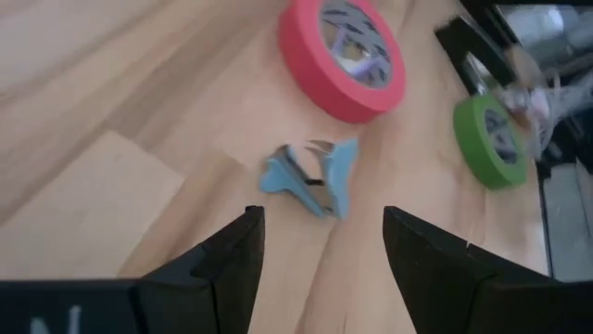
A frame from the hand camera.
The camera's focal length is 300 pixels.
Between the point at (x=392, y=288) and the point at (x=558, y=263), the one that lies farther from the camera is the point at (x=558, y=263).
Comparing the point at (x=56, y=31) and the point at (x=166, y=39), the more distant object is the point at (x=166, y=39).
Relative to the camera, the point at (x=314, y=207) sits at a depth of 18.9cm.
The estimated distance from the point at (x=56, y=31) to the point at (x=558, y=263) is 57.8cm.
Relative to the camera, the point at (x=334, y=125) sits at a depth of 23.0cm.
